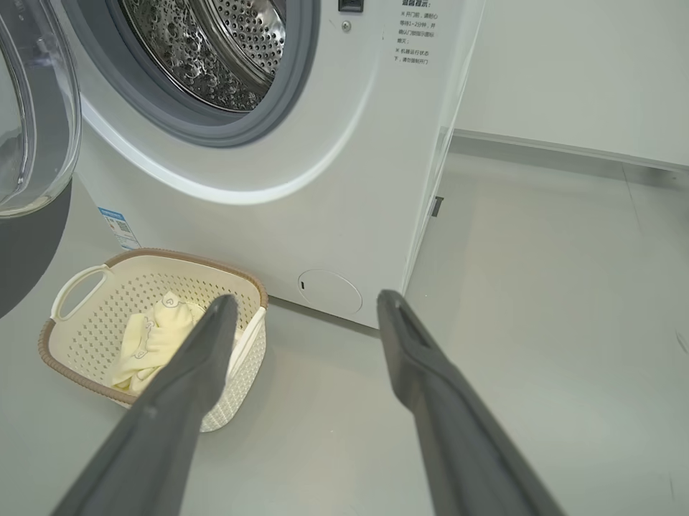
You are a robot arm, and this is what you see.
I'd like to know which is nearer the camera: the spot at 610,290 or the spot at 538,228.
The spot at 610,290
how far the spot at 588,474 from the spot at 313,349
Around 0.399m
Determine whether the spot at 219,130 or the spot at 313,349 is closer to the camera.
The spot at 219,130
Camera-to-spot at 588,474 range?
Around 0.475m
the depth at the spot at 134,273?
Around 0.556m
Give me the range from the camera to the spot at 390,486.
Around 0.456m
